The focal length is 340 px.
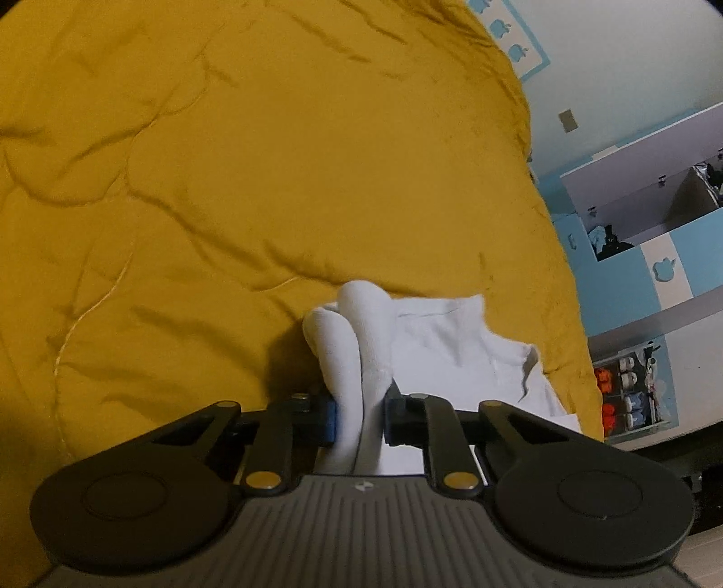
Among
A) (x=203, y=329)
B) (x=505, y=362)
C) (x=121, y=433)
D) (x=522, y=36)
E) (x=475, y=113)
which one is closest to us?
(x=121, y=433)

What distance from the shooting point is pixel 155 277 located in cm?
11.8

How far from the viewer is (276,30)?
262 millimetres

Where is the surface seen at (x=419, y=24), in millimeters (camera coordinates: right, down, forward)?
(195, -990, 893)

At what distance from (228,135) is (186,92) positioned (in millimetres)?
43

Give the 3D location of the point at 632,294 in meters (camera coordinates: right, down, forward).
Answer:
(1.437, -0.036, 1.396)

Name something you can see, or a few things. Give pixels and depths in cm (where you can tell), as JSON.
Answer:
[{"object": "mustard-yellow quilt", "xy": [270, 158], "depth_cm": 19.8}, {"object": "yellow quilt", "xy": [270, 181], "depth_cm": 19.0}, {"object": "plain white garment", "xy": [434, 344]}]

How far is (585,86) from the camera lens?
1.364 m

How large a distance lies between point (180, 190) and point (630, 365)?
223.6cm

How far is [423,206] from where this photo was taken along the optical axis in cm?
33.6

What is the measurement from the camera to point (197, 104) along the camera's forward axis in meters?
0.162

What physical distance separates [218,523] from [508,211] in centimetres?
67.9

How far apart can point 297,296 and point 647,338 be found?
2.305 m

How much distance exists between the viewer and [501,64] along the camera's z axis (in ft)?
3.837

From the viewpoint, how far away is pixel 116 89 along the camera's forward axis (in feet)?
0.385

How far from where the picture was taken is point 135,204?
4.69 inches

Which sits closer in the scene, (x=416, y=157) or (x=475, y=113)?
(x=416, y=157)

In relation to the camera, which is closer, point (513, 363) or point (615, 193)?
point (513, 363)
